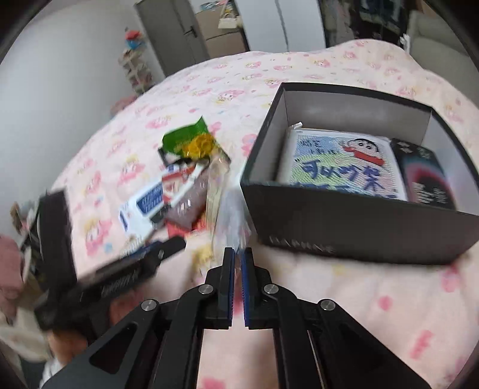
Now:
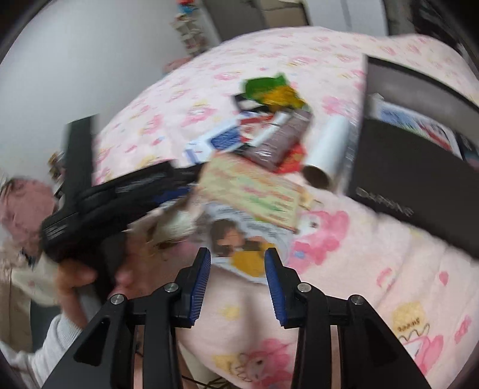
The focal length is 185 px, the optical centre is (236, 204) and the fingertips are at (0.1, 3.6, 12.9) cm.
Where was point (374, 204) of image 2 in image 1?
[291, 248]
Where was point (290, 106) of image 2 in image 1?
[207, 156]
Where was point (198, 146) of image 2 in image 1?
[129, 209]
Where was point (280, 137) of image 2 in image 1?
[193, 194]
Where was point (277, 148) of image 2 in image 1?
[192, 206]
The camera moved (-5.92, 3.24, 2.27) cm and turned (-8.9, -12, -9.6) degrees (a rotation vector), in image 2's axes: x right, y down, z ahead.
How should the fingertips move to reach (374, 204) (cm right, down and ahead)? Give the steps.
Match in image 1: (291, 248)
Lens distortion: too large to triangulate
Depth by eye ≈ 16.2 cm
Right of the camera ≈ 15.2 cm
Down from the camera ≈ 0.0 cm
Offset = (right, down, depth) - fingertips = (15.2, 0.0, 16.2) - (0.1, 3.6, 12.9) = (15.1, -3.6, 3.3) cm
Between the fingers? no
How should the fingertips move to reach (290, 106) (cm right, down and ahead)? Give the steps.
Match in image 1: (207, 156)
Lens distortion: too large to triangulate
Depth by eye ≈ 25.9 cm
Right of the camera ≈ 8.7 cm
Down from the camera ≈ -15.8 cm
Offset = (right, down, depth) - fingertips = (8.7, -15.8, 25.9) - (0.1, 3.6, 12.9) = (8.6, -19.4, 13.0) cm
Between the fingers? no
